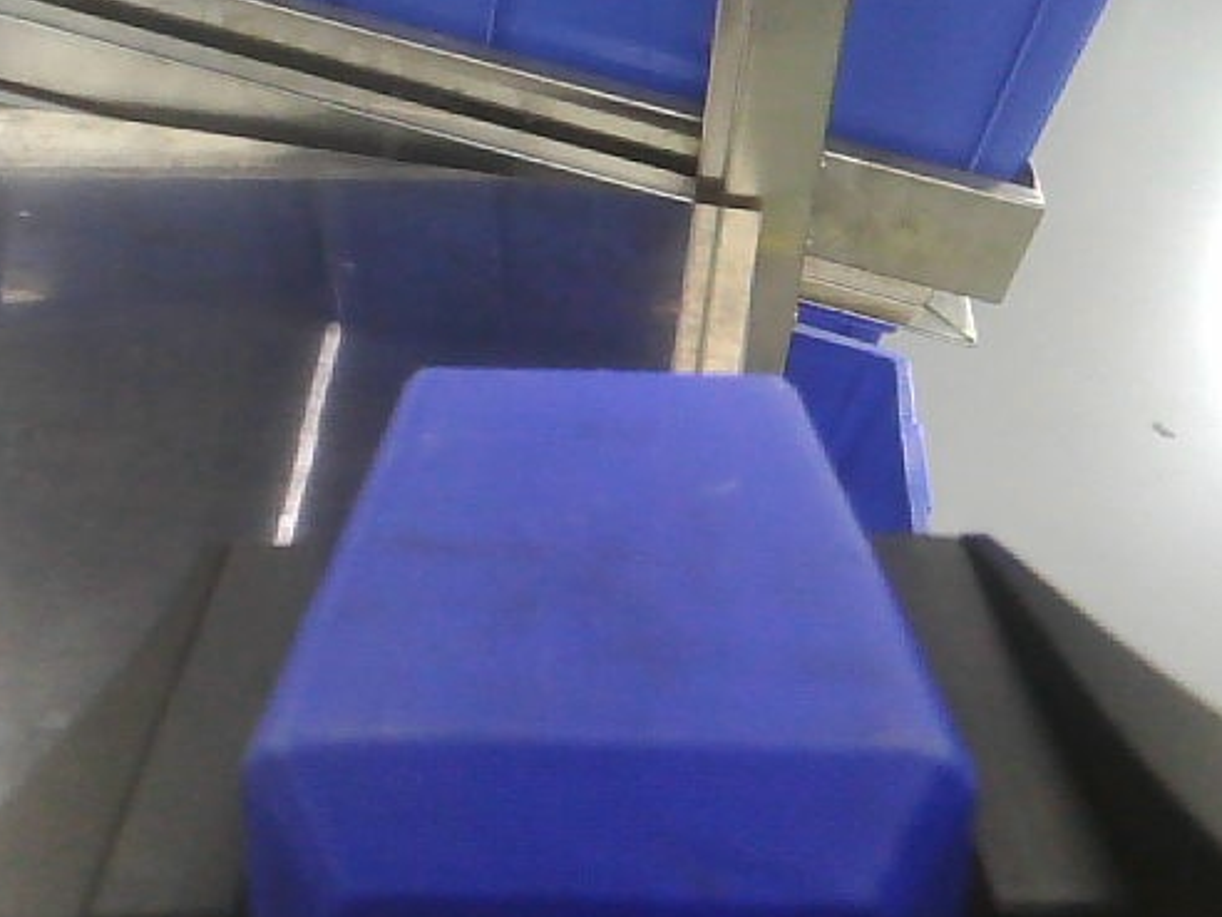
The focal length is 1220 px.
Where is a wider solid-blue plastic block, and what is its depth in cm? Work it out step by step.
Position in the image: (604, 682)
Edges: (296, 647), (915, 647)
Size in the image = 915 - 296 = 619 px
Actual size: about 3.9 cm
Distance from the camera = focal length * actual size / size in the image = 1220 * 3.9 / 619 = 7.7 cm
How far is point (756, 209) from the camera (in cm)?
65.7
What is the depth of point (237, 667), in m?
0.090
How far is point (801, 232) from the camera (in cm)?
65.5
